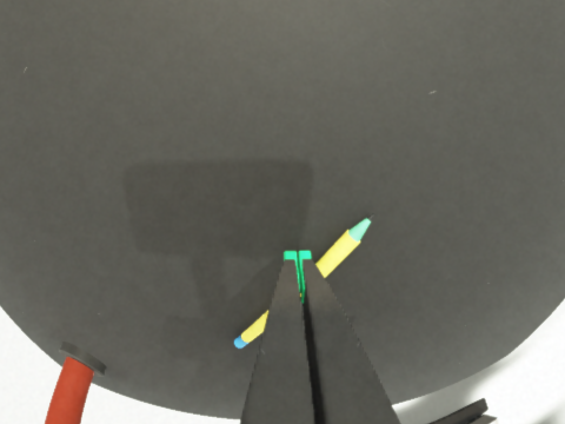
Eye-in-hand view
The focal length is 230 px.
The camera sees point column 496, row 203 at a depth of 11 cm.
The distance between the camera and the pen at column 325, row 265 comes out to 11 cm.
The nearer to the camera, of point column 400, row 204 and point column 437, row 119, is point column 437, row 119.
